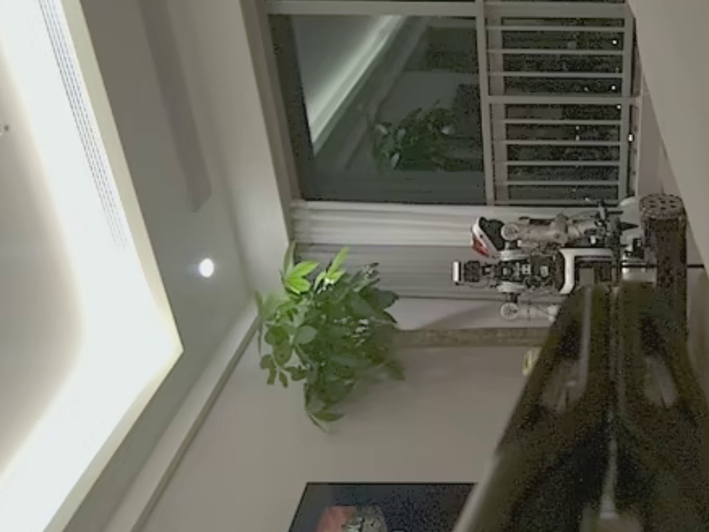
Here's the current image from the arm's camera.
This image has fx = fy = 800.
How far does pixel column 335, row 331 lie from the point of view of this shot? Round it.

405 cm.

I need to know which of pixel column 623, row 85 and pixel column 318, row 519 is farther from the camera.

Pixel column 623, row 85.

Range to pixel column 91, row 221? Round it.

390 cm.

What's the camera depth reading for pixel column 214, row 489? Round it.

385 cm.

camera to pixel column 96, row 150 distance pls
Round it.

373 cm.

How far away from the viewer does pixel column 370, row 359 sit? Round it.

417 cm.

